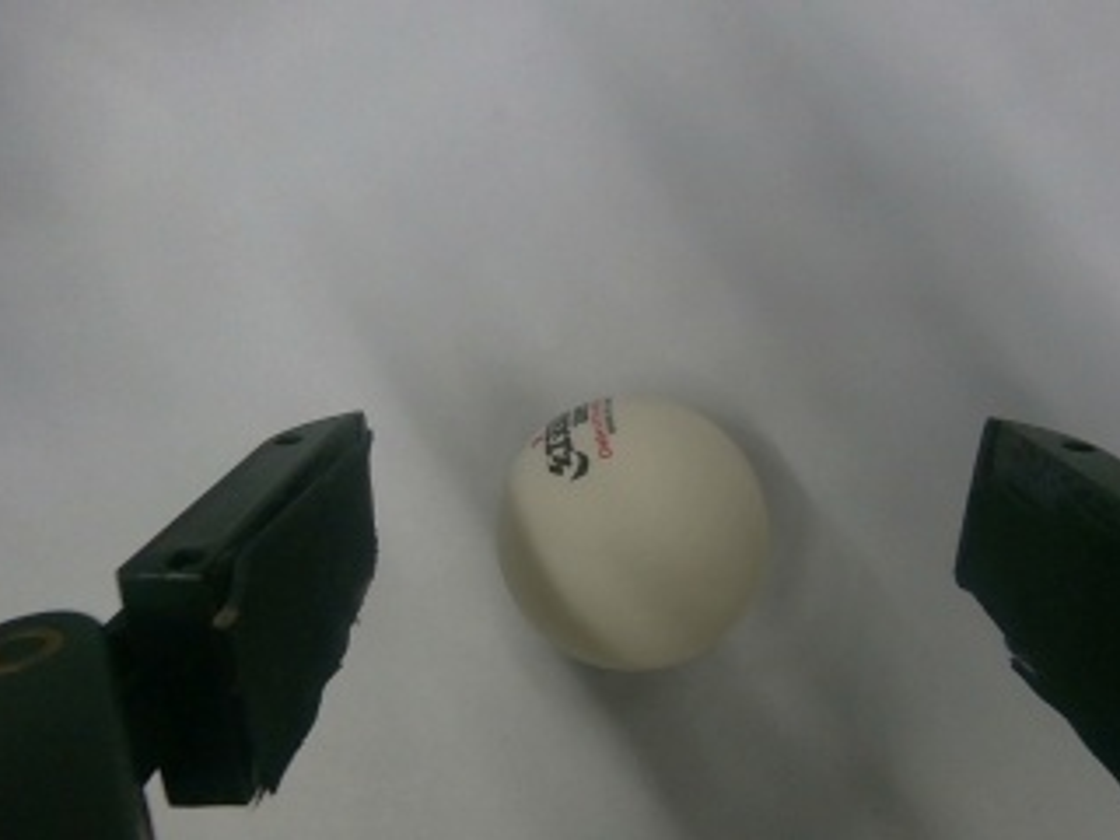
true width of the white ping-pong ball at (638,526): 3.7 centimetres
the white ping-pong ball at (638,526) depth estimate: 9.5 centimetres
